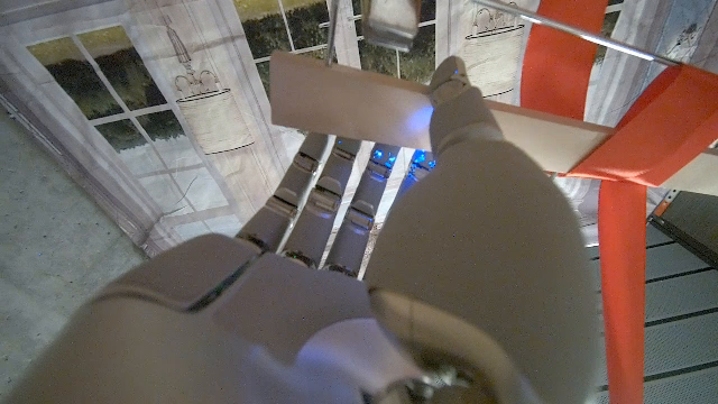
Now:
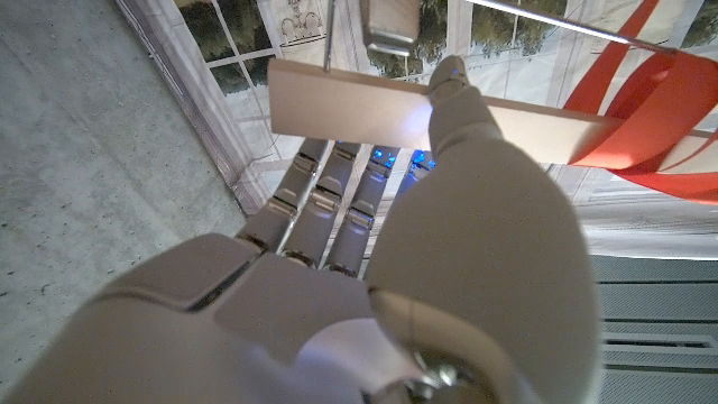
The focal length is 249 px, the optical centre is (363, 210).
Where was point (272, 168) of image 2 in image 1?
[185, 221]
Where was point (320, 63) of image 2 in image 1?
[223, 116]
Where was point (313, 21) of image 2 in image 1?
[209, 78]
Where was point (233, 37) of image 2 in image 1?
[120, 94]
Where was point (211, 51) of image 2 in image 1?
[93, 108]
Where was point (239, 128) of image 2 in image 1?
[140, 184]
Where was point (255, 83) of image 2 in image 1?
[153, 138]
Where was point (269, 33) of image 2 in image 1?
[162, 89]
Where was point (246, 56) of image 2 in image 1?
[138, 112]
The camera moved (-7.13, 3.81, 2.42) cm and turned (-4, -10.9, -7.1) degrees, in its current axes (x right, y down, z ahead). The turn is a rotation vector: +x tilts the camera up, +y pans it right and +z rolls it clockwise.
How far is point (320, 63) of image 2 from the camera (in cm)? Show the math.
Same point in image 1: (223, 116)
Lens distortion: small, but non-square pixels can throw off triangulation
Depth by eye ≈ 51.3 cm
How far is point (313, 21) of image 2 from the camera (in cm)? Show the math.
Same point in image 1: (209, 78)
Lens distortion: small, but non-square pixels can throw off triangulation
Depth by eye ≈ 47.2 cm
